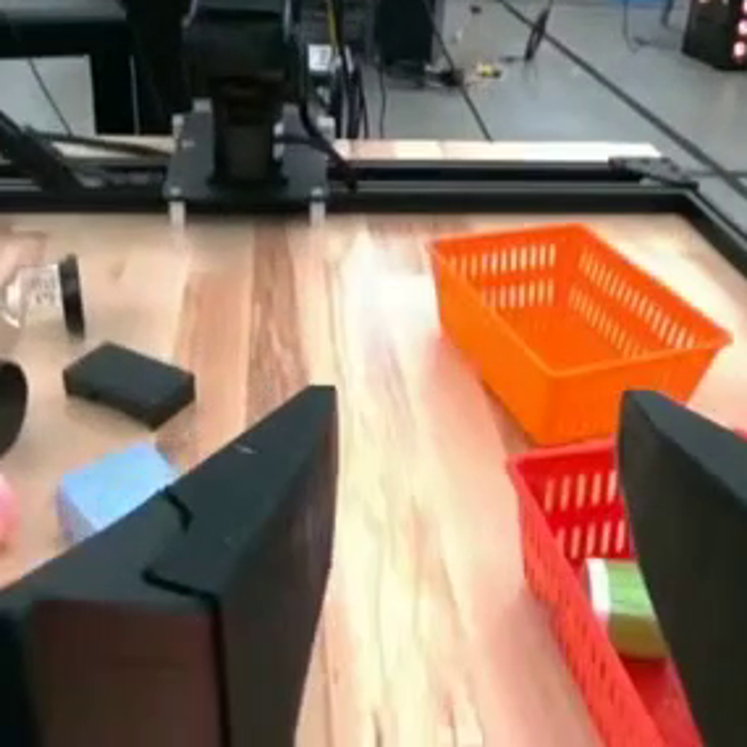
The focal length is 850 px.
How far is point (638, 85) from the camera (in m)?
4.421
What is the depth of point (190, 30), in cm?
60.0
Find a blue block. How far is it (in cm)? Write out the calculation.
Position in the image: (116, 483)
Endpoints: (58, 514), (163, 462)
Size in pixels = sqrt((163 - 58)**2 + (514 - 462)**2) = 117 px
Actual size ~ 4.7 cm
Distance = focal length * actual size / size in pixels = 850 * 4.7 / 117 = 34.1 cm
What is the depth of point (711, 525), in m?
0.080
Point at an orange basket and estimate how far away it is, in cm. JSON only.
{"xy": [575, 331], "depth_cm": 54.2}
